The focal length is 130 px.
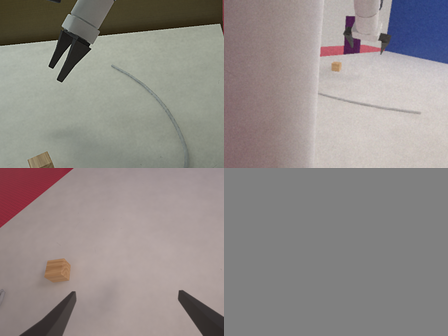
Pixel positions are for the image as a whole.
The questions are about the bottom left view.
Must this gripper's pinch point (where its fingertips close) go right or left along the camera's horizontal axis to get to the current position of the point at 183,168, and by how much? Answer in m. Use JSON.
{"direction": "right", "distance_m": 0.190}

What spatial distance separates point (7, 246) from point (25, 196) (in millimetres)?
1726

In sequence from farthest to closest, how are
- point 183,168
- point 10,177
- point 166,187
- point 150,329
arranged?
point 10,177, point 183,168, point 166,187, point 150,329

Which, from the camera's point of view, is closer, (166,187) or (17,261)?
(17,261)

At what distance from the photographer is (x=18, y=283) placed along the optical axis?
0.837 ft

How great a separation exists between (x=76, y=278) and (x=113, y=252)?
0.09 meters

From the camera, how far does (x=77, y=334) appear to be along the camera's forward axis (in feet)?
0.64

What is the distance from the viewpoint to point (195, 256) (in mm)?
231

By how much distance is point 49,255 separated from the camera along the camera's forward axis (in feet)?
0.92

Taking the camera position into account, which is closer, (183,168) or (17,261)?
(17,261)

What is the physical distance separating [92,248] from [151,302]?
0.15 meters

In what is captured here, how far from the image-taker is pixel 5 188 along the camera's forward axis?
1.83 m

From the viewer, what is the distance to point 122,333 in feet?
0.62

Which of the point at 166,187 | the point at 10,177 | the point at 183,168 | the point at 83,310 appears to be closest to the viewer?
the point at 83,310

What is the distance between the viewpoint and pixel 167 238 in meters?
0.26

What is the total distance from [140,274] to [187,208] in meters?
0.19

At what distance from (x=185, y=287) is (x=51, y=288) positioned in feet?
0.76

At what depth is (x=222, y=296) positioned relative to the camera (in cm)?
19.4

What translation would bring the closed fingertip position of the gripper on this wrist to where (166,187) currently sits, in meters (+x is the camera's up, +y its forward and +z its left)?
(0.205, 0.223, -0.129)

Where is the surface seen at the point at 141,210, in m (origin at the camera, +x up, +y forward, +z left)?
(0.097, 0.308, -0.070)

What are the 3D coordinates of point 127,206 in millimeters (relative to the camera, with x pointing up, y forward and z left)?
(111, 322, -37)

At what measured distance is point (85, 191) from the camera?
380mm

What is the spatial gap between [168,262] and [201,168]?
0.31m

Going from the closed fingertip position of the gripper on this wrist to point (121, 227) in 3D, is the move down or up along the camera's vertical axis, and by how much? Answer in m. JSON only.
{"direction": "up", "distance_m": 0.094}

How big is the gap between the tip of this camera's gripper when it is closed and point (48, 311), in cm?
16.9

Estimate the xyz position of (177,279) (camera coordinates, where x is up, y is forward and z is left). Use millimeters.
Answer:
(-46, 215, -108)
